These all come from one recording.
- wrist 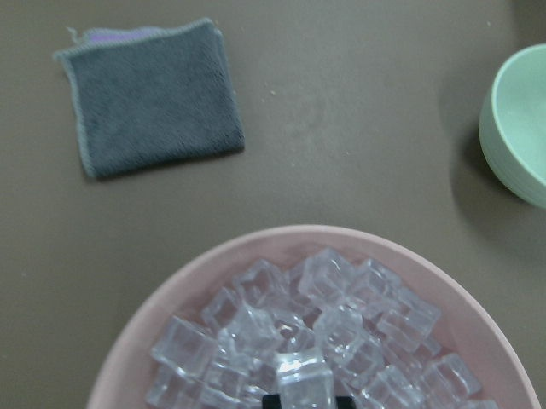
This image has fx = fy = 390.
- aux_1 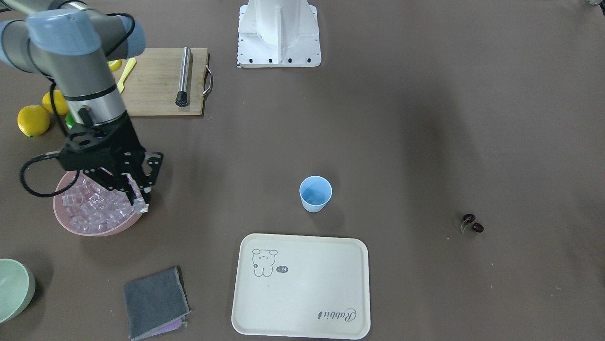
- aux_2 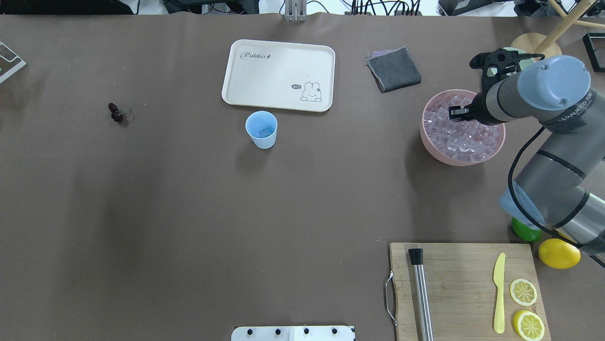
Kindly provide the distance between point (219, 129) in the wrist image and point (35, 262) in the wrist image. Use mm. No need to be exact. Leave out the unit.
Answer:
163
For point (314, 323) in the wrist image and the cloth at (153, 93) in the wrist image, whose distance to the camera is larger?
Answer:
cloth at (153, 93) in the wrist image
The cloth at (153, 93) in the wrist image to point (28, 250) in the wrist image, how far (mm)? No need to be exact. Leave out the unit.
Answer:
150
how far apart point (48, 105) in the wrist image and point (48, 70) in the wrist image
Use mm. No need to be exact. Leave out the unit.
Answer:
35
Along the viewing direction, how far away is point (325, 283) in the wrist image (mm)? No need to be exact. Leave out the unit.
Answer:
210
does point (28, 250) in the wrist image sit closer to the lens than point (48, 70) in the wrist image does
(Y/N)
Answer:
Y
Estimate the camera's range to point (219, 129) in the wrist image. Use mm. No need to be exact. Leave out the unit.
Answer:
308
